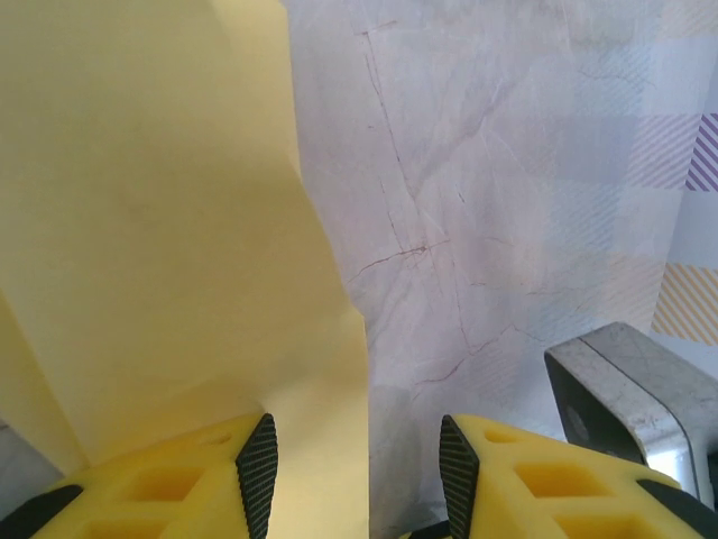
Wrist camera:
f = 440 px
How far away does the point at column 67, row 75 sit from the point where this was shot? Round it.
About 2 inches.
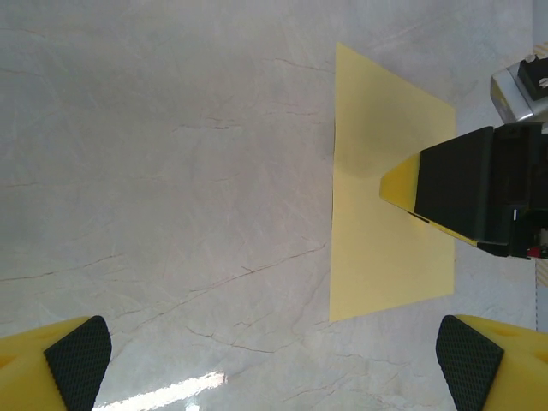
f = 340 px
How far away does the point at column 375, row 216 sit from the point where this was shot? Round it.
About 10 inches.
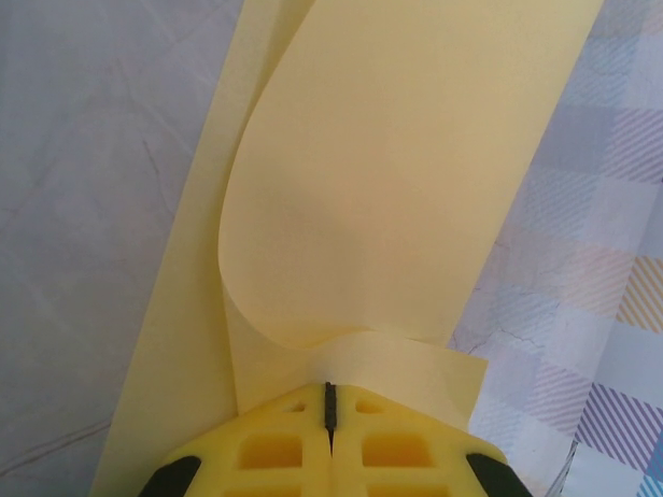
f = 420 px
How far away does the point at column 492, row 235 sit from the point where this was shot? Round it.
About 5 inches.
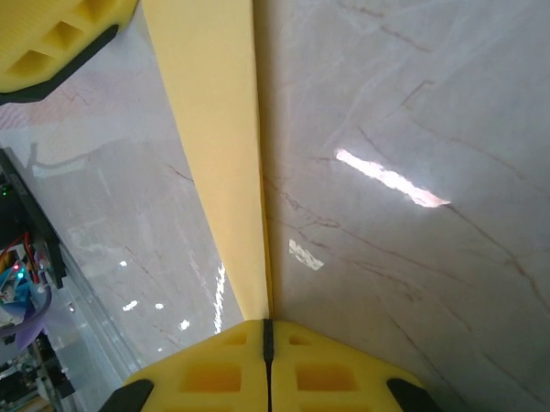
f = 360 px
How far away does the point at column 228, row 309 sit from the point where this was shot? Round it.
About 4 inches.
